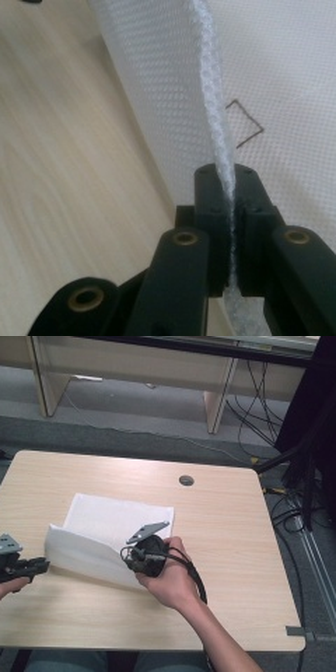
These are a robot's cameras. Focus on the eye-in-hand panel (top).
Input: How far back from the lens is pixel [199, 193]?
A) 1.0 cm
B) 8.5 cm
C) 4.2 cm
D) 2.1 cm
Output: B
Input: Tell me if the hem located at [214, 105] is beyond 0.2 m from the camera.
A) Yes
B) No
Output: B
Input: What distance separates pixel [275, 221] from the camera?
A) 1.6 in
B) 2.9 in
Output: B
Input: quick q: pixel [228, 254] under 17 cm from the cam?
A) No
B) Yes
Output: B
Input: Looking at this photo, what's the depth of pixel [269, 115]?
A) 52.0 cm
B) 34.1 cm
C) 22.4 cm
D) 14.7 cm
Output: C
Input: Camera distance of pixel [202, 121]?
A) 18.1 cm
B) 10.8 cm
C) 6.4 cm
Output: B
